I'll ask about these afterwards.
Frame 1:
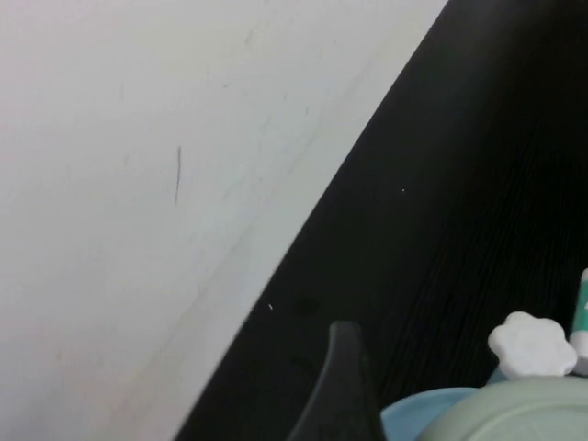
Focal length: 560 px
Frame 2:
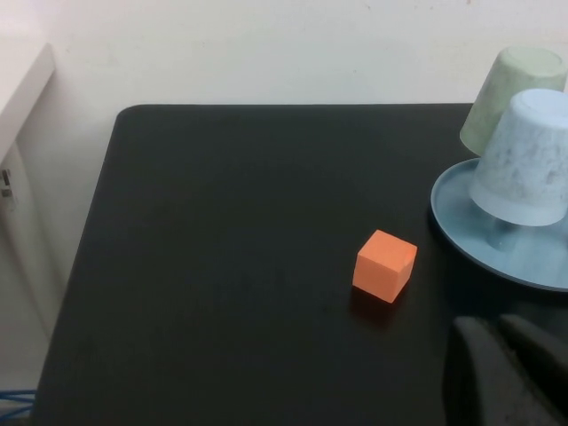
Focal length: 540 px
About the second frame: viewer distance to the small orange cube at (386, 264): 0.424 m.
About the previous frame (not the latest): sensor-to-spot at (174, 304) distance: 0.287 m.
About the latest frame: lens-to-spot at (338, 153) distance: 0.611 m.
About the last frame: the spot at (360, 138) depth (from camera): 0.640 m.
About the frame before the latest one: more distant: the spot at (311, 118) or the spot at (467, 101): The spot at (467, 101).
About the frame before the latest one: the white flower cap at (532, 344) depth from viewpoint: 0.217 m.
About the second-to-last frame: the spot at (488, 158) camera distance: 0.490 m.
